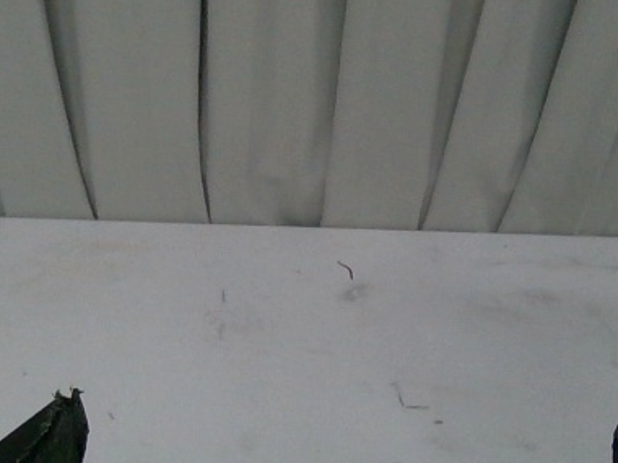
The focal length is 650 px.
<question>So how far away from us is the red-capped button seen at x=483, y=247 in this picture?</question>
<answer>not in the image</answer>
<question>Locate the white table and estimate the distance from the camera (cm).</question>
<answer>x=249, y=354, 51.1 cm</answer>
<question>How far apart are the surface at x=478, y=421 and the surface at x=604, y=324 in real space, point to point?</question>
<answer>19.1 cm</answer>
